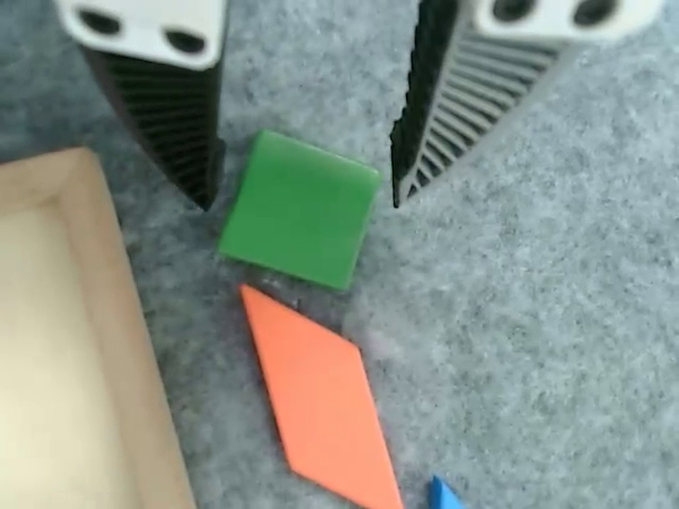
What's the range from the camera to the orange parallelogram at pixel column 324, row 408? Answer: approximately 4.8 inches
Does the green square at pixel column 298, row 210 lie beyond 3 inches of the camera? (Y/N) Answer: Y
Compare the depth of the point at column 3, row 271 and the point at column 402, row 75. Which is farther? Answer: the point at column 402, row 75
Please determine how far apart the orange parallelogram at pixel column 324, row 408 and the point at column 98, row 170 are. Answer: approximately 3.3 inches
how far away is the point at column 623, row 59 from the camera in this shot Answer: approximately 6.3 inches
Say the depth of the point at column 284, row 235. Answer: approximately 4.9 inches
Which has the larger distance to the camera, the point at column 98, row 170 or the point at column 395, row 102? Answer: the point at column 395, row 102
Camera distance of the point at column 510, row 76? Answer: approximately 3.3 inches
